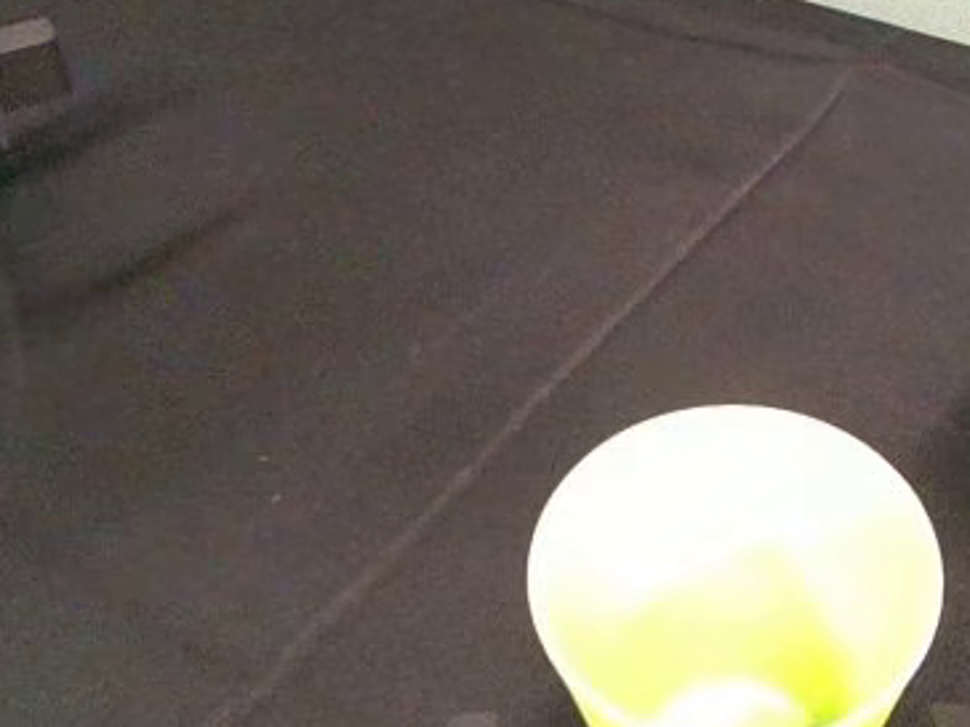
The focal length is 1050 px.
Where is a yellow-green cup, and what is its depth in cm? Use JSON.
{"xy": [736, 563], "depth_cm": 20.3}
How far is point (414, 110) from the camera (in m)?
0.41
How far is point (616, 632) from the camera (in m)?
0.20
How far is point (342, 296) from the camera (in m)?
0.34
